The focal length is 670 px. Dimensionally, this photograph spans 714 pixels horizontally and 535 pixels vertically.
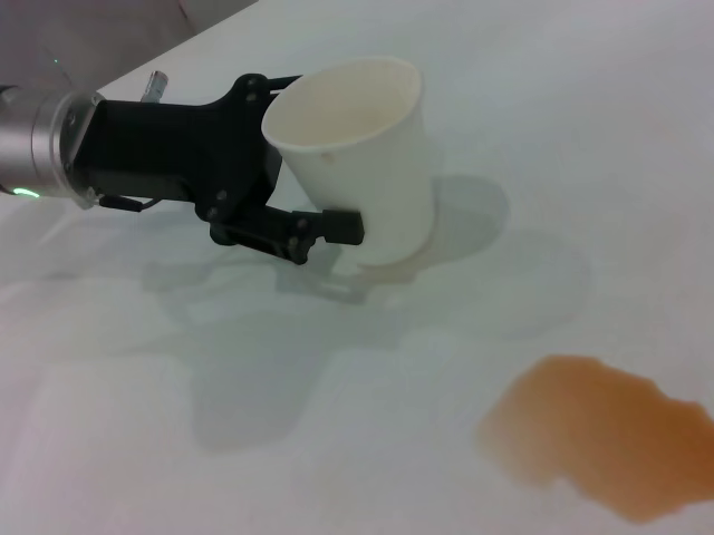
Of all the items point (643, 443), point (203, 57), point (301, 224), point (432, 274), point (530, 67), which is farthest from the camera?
point (203, 57)

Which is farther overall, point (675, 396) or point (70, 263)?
point (70, 263)

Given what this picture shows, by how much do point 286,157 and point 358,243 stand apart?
0.06m

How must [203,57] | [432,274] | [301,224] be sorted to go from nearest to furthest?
[301,224] → [432,274] → [203,57]

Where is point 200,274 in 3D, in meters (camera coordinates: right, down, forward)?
(-0.099, 0.003, 0.409)

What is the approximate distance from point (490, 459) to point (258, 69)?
0.40 metres

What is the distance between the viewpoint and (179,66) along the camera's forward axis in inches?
24.19

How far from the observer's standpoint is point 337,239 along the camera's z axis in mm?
318

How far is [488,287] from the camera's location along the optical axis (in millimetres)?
336

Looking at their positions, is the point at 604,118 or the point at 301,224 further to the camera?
the point at 604,118

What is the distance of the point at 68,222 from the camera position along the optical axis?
19.40 inches

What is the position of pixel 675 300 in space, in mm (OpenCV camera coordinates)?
(136, 14, 299)

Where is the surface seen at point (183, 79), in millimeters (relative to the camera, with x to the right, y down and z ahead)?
(-158, -166, 593)

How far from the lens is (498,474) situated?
0.27m

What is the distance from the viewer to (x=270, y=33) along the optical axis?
1.977 ft

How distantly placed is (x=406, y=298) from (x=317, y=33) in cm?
31.9

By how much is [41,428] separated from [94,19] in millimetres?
1066

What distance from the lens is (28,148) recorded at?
30.0 cm

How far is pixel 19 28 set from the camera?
1.23 m

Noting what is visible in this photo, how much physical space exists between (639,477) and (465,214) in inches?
6.64

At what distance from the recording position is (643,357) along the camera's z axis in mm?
285

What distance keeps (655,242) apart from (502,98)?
156 mm

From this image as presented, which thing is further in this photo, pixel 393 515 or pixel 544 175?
pixel 544 175
